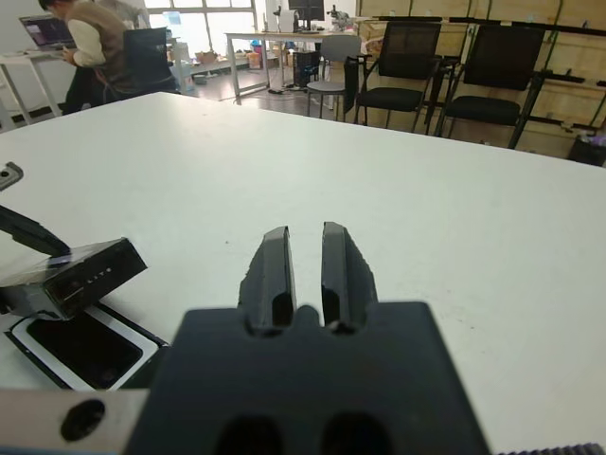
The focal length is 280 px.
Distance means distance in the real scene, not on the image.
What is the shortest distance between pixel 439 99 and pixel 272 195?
2514 millimetres

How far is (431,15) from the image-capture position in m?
2.193

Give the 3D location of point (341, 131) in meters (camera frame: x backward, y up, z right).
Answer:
(-0.609, 0.243, 0.062)

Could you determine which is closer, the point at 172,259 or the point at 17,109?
the point at 172,259

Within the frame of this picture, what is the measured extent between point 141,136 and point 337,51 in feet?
7.706

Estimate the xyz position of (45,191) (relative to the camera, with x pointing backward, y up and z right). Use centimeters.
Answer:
(-37.8, 7.0, -36.6)

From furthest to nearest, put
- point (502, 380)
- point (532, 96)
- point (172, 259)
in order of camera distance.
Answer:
point (532, 96) → point (172, 259) → point (502, 380)

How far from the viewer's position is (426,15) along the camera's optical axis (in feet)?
7.243

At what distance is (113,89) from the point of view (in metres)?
1.860

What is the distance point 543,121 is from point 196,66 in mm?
3730

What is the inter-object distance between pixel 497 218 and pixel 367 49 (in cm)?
271.0

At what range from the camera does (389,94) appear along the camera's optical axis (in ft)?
7.124

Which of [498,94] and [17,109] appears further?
[17,109]

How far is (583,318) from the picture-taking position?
0.227 metres

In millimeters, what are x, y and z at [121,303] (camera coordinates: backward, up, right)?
(-228, -49, -156)

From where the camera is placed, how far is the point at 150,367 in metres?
0.170

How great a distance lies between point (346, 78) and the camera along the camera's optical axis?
2243mm

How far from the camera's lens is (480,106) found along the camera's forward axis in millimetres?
2015

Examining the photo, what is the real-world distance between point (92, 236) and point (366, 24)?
295.2 centimetres

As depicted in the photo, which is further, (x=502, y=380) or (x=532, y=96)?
(x=532, y=96)

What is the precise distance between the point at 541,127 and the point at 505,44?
2.194ft

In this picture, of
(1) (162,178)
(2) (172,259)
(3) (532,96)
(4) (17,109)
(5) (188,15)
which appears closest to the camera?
(2) (172,259)

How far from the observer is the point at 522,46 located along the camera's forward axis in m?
1.889
